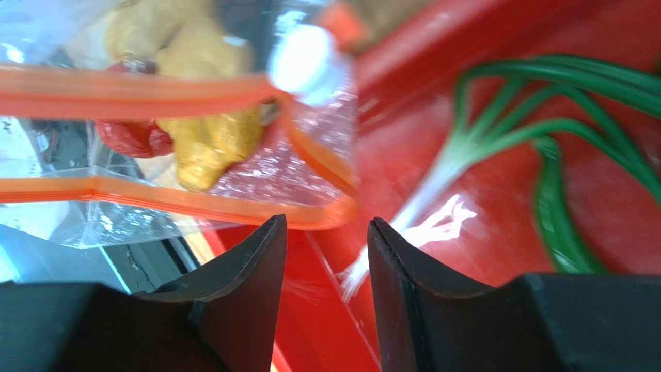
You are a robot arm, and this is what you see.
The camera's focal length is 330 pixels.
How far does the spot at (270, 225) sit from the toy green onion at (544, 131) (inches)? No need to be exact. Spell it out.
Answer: six inches
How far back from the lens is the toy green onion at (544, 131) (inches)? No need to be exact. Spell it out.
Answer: seven inches
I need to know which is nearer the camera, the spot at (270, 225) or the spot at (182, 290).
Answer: the spot at (182, 290)
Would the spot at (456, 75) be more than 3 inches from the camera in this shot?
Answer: yes
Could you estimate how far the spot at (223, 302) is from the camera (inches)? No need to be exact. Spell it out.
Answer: three inches
